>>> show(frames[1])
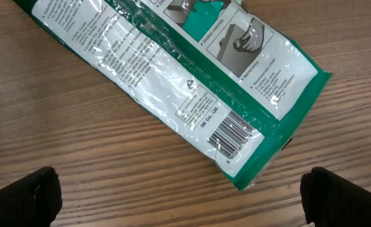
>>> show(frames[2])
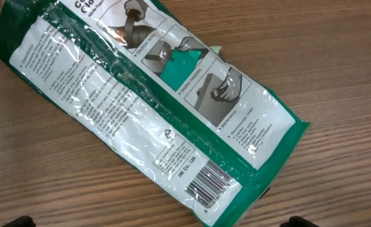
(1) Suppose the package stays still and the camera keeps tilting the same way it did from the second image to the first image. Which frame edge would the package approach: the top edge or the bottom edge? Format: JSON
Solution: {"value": "the top edge"}
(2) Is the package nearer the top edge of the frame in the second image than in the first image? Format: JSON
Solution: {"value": "no"}
